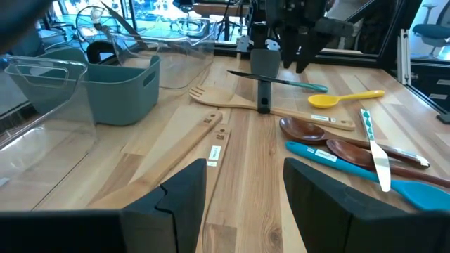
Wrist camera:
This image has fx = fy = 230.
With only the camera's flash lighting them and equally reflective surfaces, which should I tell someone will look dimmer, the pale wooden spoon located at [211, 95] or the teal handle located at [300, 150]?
the pale wooden spoon

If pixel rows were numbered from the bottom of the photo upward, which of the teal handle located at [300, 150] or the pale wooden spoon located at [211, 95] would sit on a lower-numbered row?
the teal handle

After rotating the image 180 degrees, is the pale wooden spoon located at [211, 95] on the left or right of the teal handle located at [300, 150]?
right

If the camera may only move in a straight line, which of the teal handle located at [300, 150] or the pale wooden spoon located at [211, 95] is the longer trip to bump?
the pale wooden spoon

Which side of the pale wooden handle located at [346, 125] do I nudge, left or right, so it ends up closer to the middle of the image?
right

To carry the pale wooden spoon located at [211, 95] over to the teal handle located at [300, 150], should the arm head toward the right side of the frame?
yes

